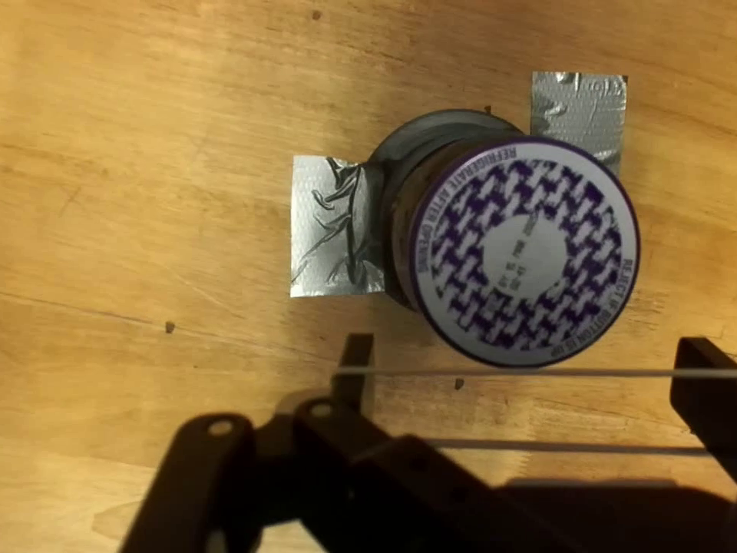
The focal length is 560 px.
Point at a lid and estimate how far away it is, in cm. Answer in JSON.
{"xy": [523, 235], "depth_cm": 15.6}
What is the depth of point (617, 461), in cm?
31.9
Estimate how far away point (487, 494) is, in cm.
8.6
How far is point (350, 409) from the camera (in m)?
0.12
